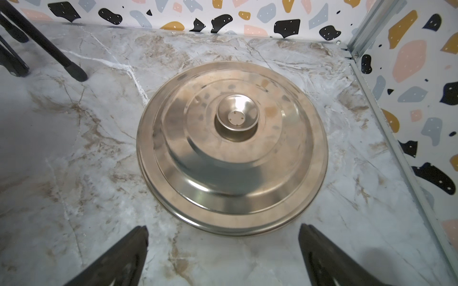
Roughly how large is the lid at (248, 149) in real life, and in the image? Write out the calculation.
Physical size ≈ 25.3 cm
Opposite edges: (136, 137), (327, 158)
Size in the image = √((327 - 136)² + (158 - 137)²) = 192 px
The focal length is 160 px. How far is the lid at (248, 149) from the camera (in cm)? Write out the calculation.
Depth = focal length × physical size / size in the image = 160 × 25.3 / 192 = 21.1 cm
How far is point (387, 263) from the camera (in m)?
0.162
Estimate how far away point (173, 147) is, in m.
0.204
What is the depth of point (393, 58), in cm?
30.4
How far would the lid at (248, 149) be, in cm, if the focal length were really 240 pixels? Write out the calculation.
Depth = focal length × physical size / size in the image = 240 × 25.3 / 192 = 31.6 cm
